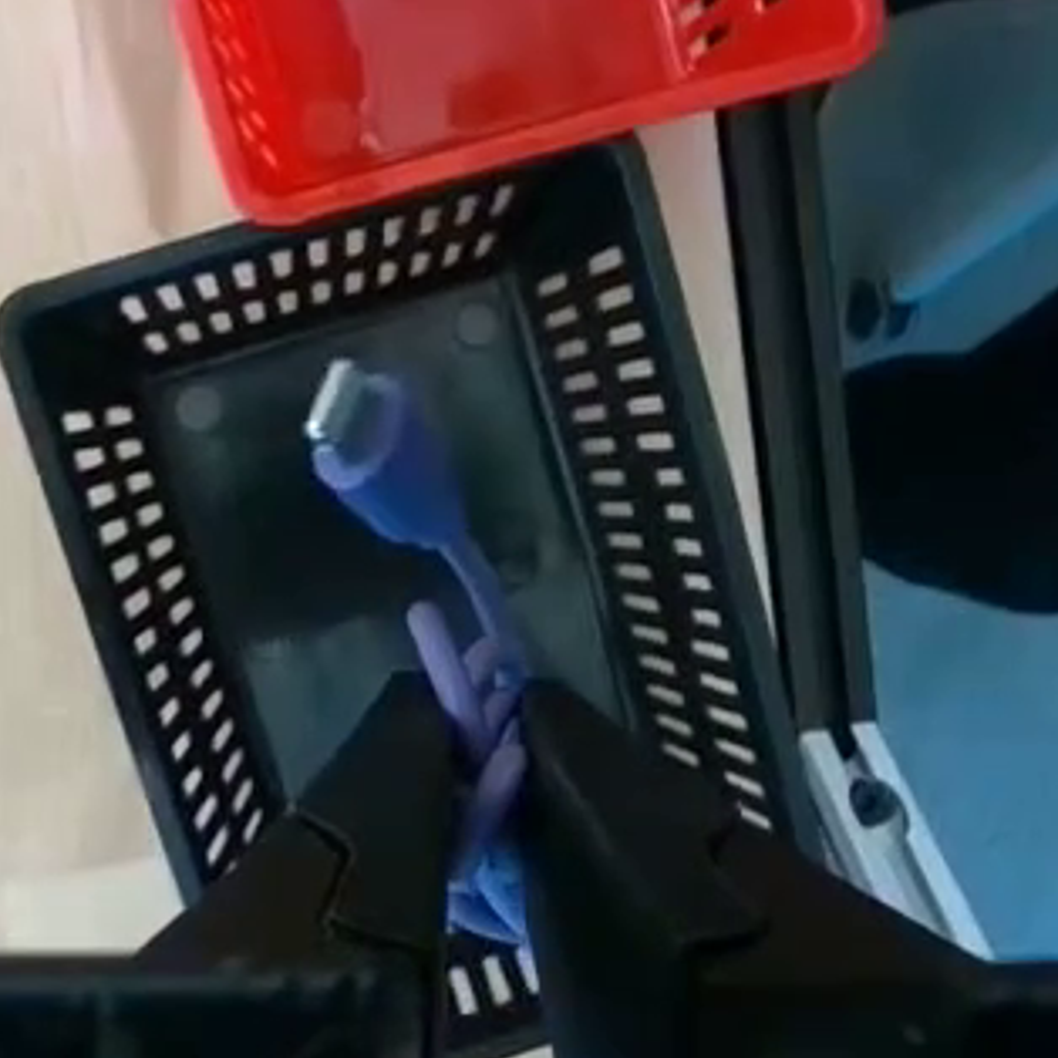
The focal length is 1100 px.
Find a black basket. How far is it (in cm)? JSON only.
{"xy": [493, 288], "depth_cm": 24.0}
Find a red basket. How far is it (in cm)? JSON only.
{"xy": [412, 58], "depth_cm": 23.3}
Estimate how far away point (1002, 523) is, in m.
0.595
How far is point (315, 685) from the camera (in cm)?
24.6
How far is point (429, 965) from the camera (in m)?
0.062
